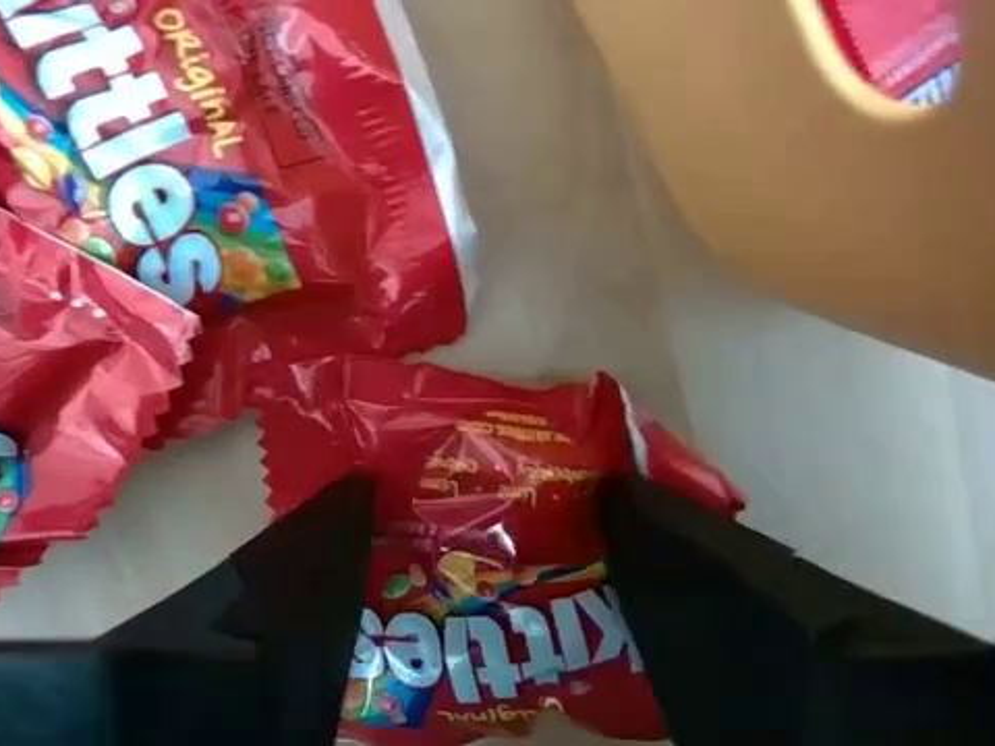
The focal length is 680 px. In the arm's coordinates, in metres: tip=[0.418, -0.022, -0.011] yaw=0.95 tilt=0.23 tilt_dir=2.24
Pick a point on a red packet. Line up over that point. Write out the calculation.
Red packet: at (496, 639)
Spot straight below the gripper: (489, 491)
Offset right in the image ~ -0.002 m
Offset up in the image ~ -0.015 m
Image right, in the arm's axes = (cos(yaw), sin(yaw)) = (cos(0.95), sin(0.95)) = (0.582, 0.813)
Image up, in the arm's axes = (-sin(yaw), cos(yaw)) = (-0.813, 0.582)
Move = offset right * image right + offset up * image up = -0.002 * (0.582, 0.813) + (-0.015) * (-0.813, 0.582) = (0.011, -0.010) m
Goal = tip + move = (0.418, -0.022) + (0.011, -0.010) = (0.429, -0.032) m
Length of the move = sqrt(0.011**2 + (-0.010)**2) = 0.015 m
Lined up to begin with (within 0.02 m)? 0.015 < 0.02, so yes
